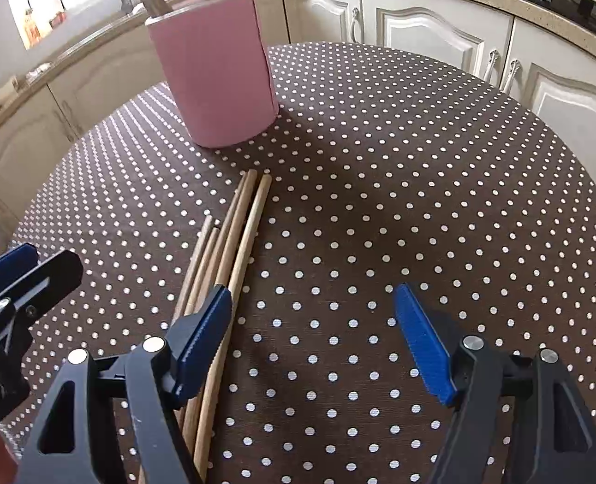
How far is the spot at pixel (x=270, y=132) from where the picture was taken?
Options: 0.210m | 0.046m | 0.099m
0.210m

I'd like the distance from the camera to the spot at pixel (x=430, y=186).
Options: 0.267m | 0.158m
0.158m

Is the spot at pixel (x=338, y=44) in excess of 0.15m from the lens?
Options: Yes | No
Yes

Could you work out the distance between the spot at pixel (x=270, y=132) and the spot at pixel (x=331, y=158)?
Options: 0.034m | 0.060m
0.060m

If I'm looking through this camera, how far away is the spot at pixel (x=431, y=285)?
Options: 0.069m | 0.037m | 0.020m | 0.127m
0.127m

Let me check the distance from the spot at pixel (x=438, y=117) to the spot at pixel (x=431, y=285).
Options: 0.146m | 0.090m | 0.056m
0.146m

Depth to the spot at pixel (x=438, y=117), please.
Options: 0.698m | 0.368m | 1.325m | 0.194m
0.194m

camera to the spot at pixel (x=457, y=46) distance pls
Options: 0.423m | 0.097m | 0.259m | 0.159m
0.423m

